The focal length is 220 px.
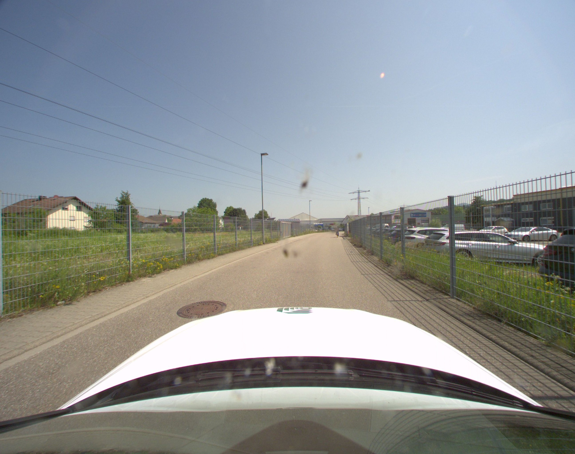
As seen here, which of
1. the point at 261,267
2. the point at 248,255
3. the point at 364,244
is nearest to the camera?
the point at 261,267

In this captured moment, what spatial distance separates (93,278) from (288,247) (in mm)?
11480

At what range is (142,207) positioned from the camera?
642 cm

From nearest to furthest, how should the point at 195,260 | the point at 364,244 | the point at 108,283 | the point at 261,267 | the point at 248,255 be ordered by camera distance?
the point at 108,283
the point at 261,267
the point at 195,260
the point at 248,255
the point at 364,244

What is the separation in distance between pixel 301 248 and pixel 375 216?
5897 mm

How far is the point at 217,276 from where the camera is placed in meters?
6.62

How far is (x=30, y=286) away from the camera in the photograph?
14.0ft

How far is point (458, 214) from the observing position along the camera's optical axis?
4180 mm

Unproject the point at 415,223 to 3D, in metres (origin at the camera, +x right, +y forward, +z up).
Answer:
(3.43, 5.95, 0.05)

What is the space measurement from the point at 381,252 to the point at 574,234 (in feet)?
23.4

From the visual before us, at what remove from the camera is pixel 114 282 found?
5.55 metres

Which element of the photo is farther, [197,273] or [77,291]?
[197,273]

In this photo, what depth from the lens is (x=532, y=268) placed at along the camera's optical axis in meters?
3.53

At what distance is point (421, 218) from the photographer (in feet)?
18.6

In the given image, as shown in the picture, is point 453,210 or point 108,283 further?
point 108,283

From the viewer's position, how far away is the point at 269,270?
292 inches

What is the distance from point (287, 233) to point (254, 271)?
859 inches

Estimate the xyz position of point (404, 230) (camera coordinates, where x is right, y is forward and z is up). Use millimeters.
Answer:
(3588, 6851, -159)

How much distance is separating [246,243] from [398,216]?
10.7m

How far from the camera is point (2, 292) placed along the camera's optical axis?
4124mm

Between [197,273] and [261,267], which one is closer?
[197,273]

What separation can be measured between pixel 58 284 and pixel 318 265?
6.99 metres

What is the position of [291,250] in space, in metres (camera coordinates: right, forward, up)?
(-0.01, 13.74, -1.55)
